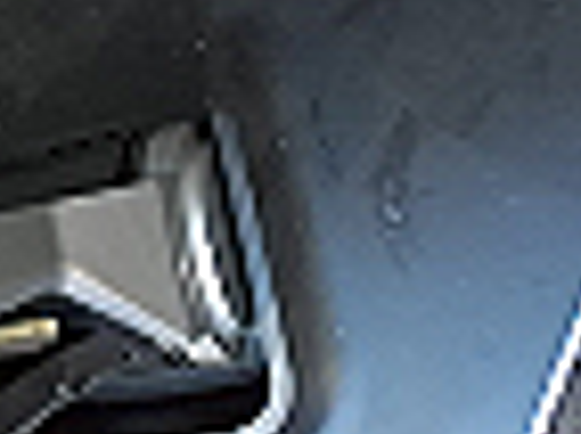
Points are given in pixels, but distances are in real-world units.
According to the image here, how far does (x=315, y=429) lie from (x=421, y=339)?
3.04 inches

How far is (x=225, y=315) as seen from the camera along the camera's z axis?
0.355 metres

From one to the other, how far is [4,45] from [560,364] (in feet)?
1.299

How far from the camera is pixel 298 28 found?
16.52 inches

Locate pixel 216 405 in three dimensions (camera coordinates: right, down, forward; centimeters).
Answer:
(-4.5, 11.3, 43.8)

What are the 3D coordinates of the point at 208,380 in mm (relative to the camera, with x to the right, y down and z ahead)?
(-52, 102, 454)

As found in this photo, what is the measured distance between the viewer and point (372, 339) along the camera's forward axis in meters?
0.415

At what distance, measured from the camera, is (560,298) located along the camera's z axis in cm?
40.2

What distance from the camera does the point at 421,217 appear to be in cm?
41.1

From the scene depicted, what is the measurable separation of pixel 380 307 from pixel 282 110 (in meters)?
0.122

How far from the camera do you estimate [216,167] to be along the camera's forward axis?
37.8 centimetres

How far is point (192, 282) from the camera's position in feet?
1.109

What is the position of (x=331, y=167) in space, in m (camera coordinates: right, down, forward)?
(0.021, -0.028, 0.417)

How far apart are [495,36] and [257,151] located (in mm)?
138

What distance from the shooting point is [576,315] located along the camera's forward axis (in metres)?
0.400

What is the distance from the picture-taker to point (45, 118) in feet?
1.542

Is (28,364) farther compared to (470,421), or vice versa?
(470,421)

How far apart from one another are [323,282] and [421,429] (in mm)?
90

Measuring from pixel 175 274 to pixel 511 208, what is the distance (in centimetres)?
18.2

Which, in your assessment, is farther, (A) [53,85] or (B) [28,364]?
(A) [53,85]

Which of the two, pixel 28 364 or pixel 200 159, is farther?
pixel 200 159
